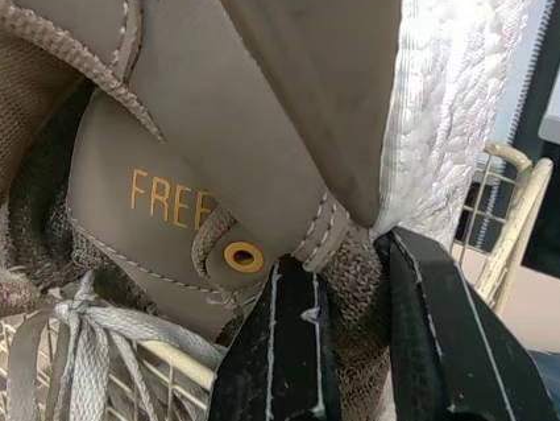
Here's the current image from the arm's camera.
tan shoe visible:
Yes
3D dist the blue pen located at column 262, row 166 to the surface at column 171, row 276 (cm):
No blue pen visible
